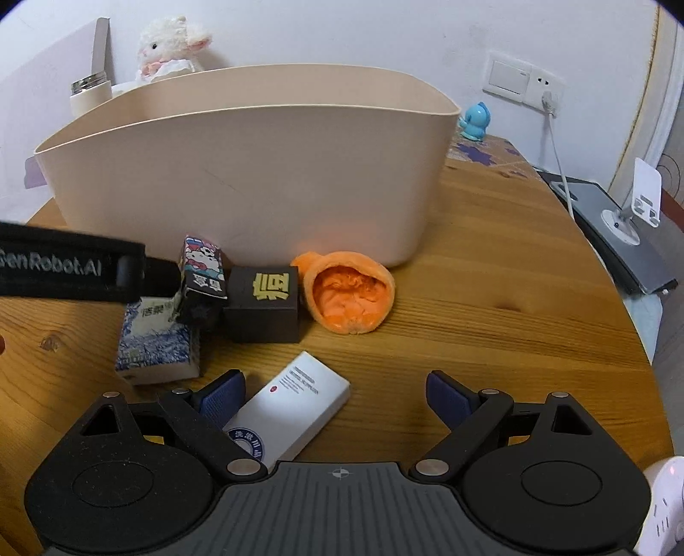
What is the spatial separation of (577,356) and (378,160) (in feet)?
0.639

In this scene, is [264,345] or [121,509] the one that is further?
[264,345]

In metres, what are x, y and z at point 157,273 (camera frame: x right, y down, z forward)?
(-0.081, -0.012, 0.126)

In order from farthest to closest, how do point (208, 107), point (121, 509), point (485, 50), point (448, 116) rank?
1. point (485, 50)
2. point (208, 107)
3. point (448, 116)
4. point (121, 509)

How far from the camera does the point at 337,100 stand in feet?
0.939

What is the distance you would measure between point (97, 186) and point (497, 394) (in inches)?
8.97

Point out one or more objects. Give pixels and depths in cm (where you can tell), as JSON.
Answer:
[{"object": "cartoon-print box", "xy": [200, 273], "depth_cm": 15.8}, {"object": "blue-and-white tissue pack", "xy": [154, 343], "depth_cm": 15.1}, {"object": "white box", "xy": [291, 407], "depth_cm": 13.4}, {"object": "white stand", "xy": [627, 221]}, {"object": "beige plastic basket", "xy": [239, 184], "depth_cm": 15.5}, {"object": "cable", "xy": [547, 99]}]

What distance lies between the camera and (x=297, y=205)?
169 millimetres

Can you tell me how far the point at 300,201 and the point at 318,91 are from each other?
0.198m

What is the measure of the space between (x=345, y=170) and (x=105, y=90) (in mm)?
404

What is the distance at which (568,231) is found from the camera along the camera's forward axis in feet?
0.994

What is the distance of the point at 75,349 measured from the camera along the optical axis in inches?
6.49

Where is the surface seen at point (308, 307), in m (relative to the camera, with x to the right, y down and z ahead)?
(-0.018, 0.004, 0.189)

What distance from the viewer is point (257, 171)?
0.492 feet

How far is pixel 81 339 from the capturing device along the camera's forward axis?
17.1cm

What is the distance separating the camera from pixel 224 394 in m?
0.112

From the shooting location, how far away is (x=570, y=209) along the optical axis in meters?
0.407

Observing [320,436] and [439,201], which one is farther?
[439,201]
